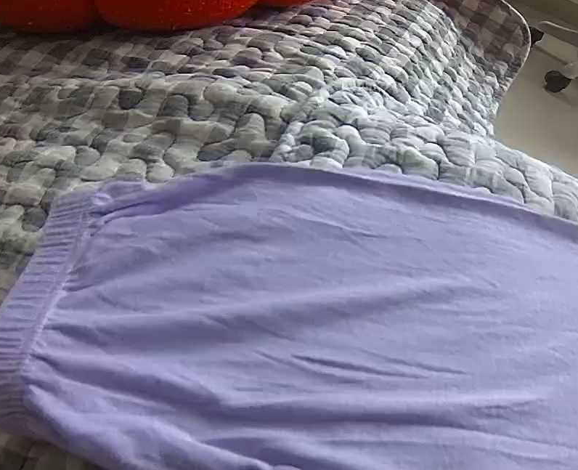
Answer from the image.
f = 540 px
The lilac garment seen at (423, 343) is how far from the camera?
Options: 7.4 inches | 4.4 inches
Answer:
7.4 inches
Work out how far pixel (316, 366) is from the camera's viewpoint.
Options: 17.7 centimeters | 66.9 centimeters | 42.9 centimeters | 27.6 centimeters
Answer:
17.7 centimeters
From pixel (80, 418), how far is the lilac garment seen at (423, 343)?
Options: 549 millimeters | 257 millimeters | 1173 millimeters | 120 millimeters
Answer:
120 millimeters
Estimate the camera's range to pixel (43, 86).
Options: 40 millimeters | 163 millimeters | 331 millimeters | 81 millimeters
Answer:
331 millimeters
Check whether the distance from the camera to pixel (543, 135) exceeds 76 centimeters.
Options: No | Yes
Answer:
Yes
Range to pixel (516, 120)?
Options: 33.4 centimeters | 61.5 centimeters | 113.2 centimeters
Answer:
113.2 centimeters
